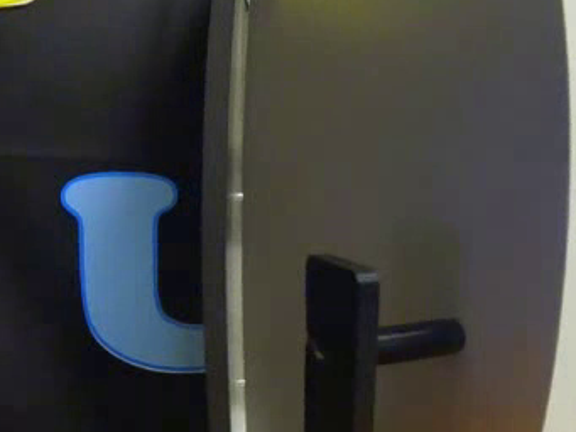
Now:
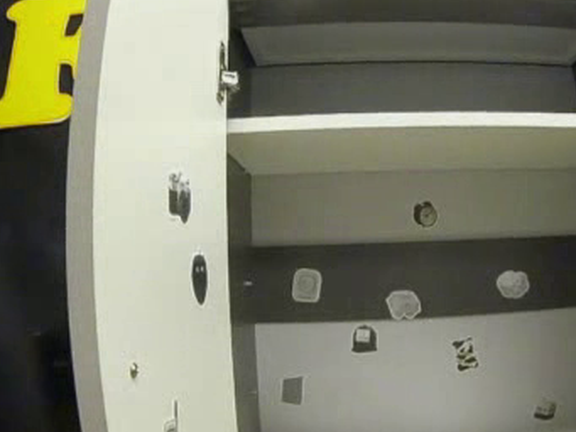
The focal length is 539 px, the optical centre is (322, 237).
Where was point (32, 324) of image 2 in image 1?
out of view
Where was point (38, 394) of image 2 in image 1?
out of view
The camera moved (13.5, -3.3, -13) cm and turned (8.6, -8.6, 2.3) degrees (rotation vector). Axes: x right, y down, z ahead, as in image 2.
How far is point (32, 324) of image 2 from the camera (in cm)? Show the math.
Match in image 1: out of view, so can't triangulate
Depth by eye: about 77.2 cm
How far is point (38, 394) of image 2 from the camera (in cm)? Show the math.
Match in image 1: out of view, so can't triangulate
Depth by eye: about 75.8 cm
